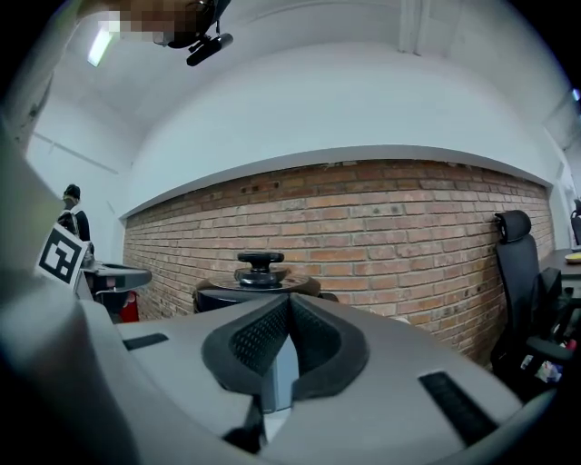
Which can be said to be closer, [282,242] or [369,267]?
[369,267]

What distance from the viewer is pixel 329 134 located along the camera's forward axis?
48.8cm

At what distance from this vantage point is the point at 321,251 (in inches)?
21.82

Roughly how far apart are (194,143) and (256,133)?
19.03 inches

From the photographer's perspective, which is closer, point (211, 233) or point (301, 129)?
point (301, 129)

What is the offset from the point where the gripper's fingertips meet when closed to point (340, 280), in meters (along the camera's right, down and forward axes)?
(0.201, 0.151, 0.406)

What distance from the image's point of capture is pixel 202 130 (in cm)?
69.9

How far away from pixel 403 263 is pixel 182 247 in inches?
49.14

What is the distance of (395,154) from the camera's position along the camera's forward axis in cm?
47.5

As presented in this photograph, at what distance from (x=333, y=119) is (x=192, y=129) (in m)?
0.971

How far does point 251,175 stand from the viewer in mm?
724

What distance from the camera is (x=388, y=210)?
1.691ft

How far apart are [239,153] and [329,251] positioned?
60.9 cm

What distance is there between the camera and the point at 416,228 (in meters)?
0.474

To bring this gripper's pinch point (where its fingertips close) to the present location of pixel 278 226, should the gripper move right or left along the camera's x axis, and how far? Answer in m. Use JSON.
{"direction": "left", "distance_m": 0.055}

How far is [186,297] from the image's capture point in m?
0.706

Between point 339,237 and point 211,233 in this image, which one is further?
point 211,233

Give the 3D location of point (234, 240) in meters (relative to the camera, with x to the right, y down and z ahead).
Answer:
(-0.294, 0.058, 0.676)

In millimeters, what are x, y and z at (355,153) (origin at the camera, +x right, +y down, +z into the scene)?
(263, -314, 500)

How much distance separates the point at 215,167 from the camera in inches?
24.41

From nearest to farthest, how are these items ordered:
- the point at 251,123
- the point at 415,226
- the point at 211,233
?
the point at 415,226, the point at 251,123, the point at 211,233

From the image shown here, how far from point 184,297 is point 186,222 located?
19.95 inches

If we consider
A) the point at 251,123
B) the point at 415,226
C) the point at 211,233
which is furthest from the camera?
the point at 211,233

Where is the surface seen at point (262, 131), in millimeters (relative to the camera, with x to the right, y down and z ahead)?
(-139, -466, 571)

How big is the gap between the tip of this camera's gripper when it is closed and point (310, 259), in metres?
0.465

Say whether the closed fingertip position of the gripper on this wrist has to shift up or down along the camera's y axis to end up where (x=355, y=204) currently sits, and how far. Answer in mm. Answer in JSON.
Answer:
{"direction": "up", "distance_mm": 156}

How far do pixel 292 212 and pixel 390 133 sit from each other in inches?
21.37
